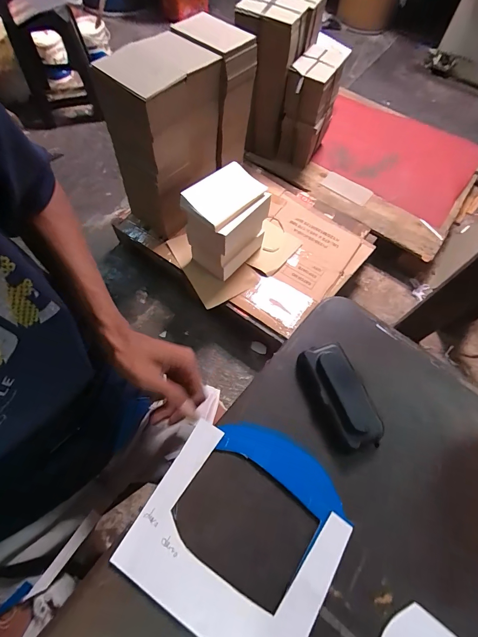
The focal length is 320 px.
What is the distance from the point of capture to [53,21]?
52.78 inches

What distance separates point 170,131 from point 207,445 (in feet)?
2.96

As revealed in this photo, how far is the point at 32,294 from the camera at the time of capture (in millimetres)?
257

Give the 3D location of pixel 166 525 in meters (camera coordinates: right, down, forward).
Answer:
(-0.064, 0.181, 0.278)

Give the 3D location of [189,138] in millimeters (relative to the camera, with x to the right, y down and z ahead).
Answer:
(-154, -561, 986)

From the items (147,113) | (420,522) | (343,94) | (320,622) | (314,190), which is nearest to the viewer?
(320,622)

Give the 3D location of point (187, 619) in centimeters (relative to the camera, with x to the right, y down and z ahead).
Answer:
(-4.0, 23.5, 24.7)

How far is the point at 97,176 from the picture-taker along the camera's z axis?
5.145 feet

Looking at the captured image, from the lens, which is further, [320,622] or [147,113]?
[147,113]

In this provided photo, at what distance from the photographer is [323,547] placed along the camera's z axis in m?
0.27

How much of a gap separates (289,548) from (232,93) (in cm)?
119.1

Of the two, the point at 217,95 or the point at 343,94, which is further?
the point at 343,94

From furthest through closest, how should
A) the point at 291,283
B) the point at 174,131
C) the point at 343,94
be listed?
the point at 343,94 > the point at 291,283 > the point at 174,131

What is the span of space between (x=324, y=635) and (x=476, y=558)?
0.15 metres

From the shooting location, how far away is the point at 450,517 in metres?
0.29

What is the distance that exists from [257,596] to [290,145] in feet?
5.23

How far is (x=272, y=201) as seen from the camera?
4.394ft

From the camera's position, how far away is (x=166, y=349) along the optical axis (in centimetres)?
36.2

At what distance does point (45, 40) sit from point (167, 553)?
2362 mm

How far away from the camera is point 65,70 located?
1740mm

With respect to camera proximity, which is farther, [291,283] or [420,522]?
[291,283]

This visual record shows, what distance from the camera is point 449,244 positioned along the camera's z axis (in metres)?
1.49

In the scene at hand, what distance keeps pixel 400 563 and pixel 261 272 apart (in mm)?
980
